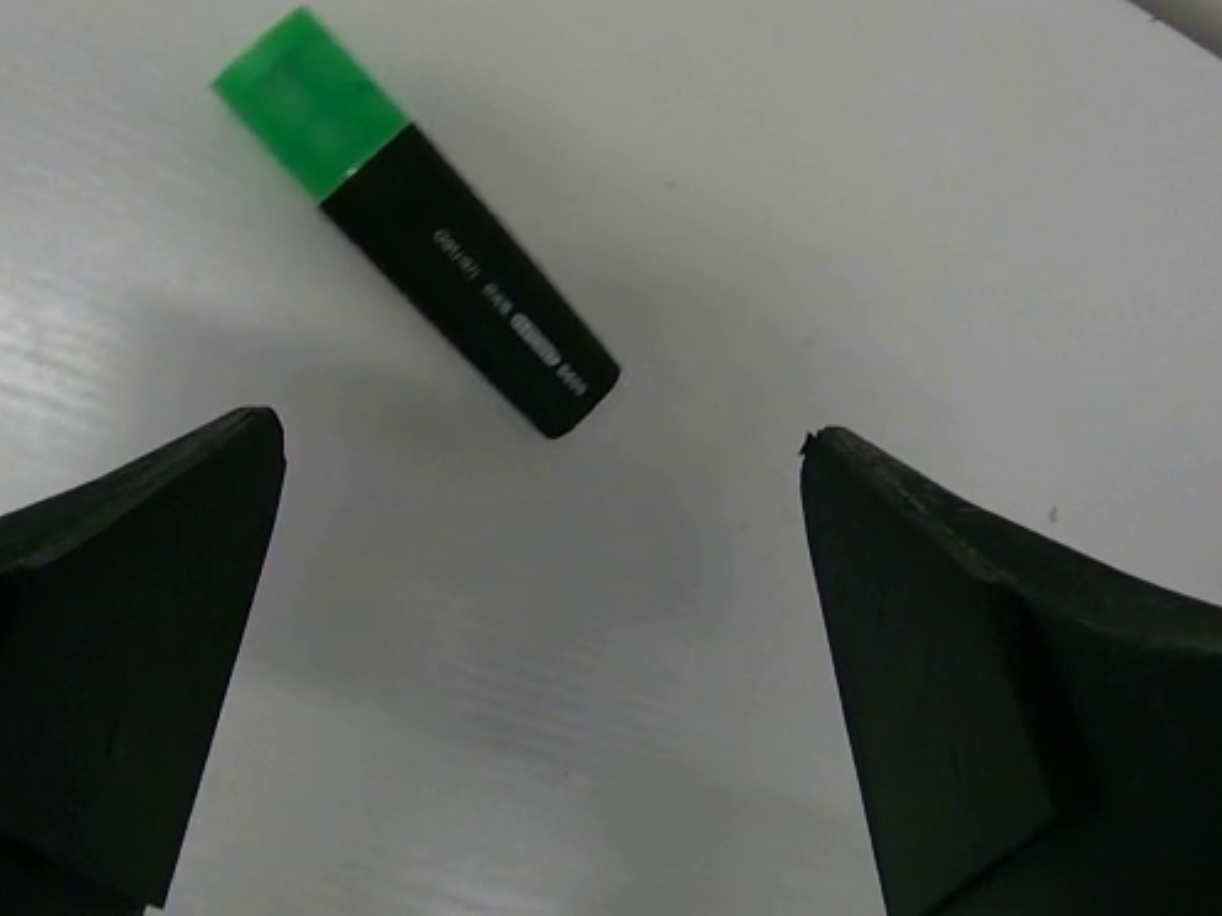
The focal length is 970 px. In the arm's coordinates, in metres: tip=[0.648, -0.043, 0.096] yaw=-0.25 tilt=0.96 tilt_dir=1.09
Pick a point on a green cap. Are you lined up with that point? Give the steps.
Green cap: at (312, 104)
Spot straight below the gripper: (444, 416)
Gap right in the picture ≈ -0.032 m
Gap up in the picture ≈ 0.064 m
Picture right, in the arm's axes = (cos(yaw), sin(yaw)) = (cos(-0.25), sin(-0.25)) = (0.969, -0.247)
Picture up, in the arm's axes = (-sin(yaw), cos(yaw)) = (0.247, 0.969)
Move = gap right × picture right + gap up × picture up = -0.032 × (0.969, -0.247) + 0.064 × (0.247, 0.969) = (-0.015, 0.070) m
New position = tip + move = (0.648, -0.043) + (-0.015, 0.070) = (0.633, 0.027) m
Length of the move = √((-0.015)² + 0.070²) = 0.072 m
Lined up (within 0.02 m)? 0.072 ≥ 0.02, so no
